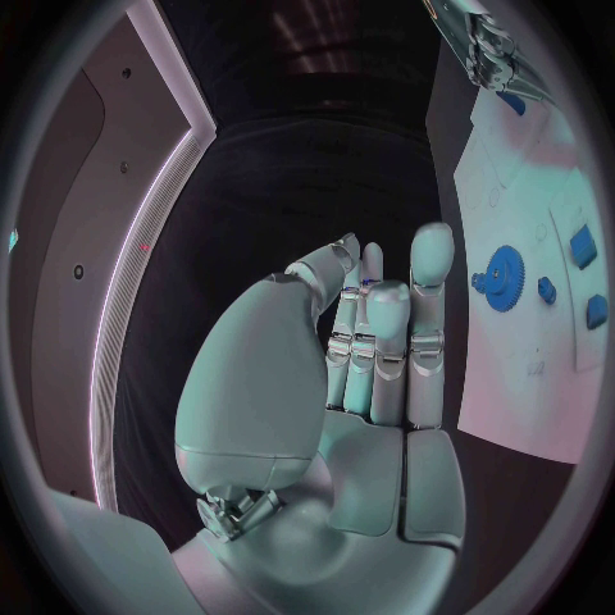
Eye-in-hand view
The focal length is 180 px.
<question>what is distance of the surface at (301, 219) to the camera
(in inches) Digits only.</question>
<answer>26.5</answer>
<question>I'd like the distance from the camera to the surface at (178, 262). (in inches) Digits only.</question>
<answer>34.1</answer>
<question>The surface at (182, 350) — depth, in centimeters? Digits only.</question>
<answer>70.9</answer>
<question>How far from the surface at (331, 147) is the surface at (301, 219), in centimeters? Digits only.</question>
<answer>36.6</answer>
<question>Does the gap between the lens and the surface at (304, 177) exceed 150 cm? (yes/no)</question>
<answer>No.</answer>
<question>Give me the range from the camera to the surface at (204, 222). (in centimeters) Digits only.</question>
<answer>88.1</answer>
